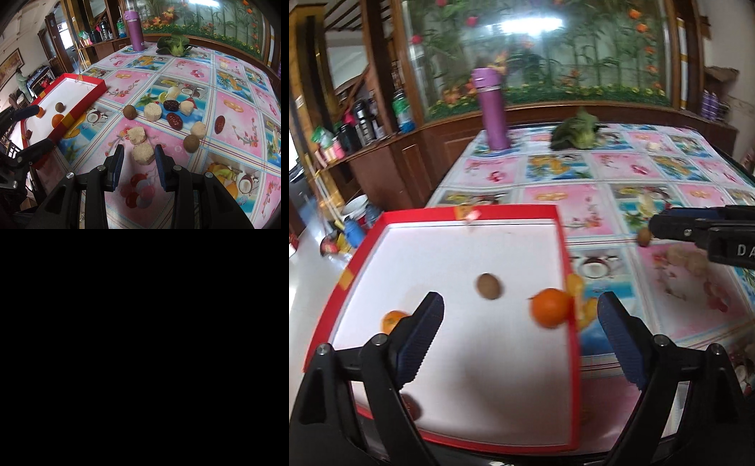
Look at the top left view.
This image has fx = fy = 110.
Which is at less depth: the point at (208, 79) or the worktop at pixel (176, 70)?
Answer: The point at (208, 79)
Which sits closer to the camera, the leafy green vegetable at pixel (173, 44) or the purple flask at pixel (136, 30), in this frame?
Answer: The leafy green vegetable
Please report the distance between the lens and the point at (56, 130). Report lengths in m.
Answer: 0.159 meters
Find the real distance, not the image one, between the point at (144, 26) and the leafy green vegetable at pixel (173, 44). Report lengths in m.
Answer: 1.138 meters
Q: distance between the purple flask at pixel (136, 30) and the point at (123, 62), in m?
Answer: 0.192 meters
is the point at (110, 148) further away than 0.3 meters from cam
Write 1 for yes and 0 for no.
Answer: 0
how much deeper in the frame is the point at (123, 62) than the point at (191, 112)
Report lengths in m.
Answer: 0.211 meters
If you measured from the camera, how much farther would the point at (144, 26) be than the point at (198, 61), in m?
Answer: 0.688 meters
